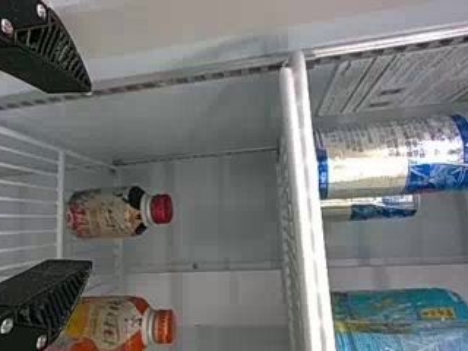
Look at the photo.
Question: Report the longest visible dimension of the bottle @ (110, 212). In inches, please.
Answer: Roughly 5.2 inches at its longest.

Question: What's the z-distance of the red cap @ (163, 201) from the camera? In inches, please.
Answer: About 15.4 inches from the camera.

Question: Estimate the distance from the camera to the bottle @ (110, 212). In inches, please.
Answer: 15.1 inches from the camera.

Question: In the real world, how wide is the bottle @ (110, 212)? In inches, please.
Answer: 2.4 inches wide.

